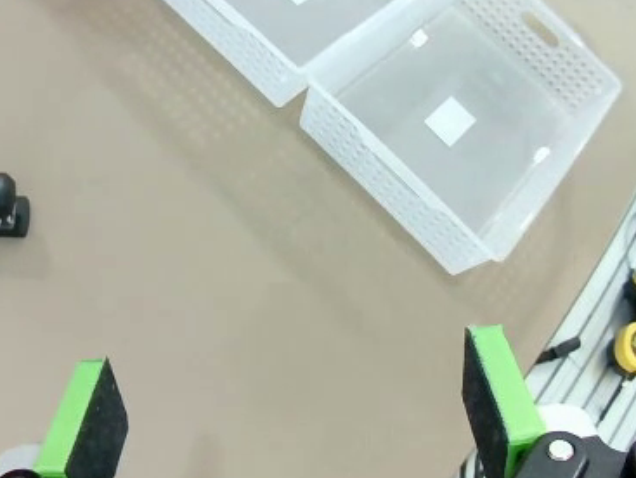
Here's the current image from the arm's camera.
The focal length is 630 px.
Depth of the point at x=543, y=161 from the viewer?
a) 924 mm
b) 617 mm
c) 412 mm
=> b) 617 mm
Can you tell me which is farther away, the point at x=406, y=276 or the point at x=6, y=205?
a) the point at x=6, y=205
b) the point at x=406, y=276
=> b) the point at x=406, y=276
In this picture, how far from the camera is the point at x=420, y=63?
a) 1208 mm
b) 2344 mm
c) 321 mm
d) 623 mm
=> d) 623 mm
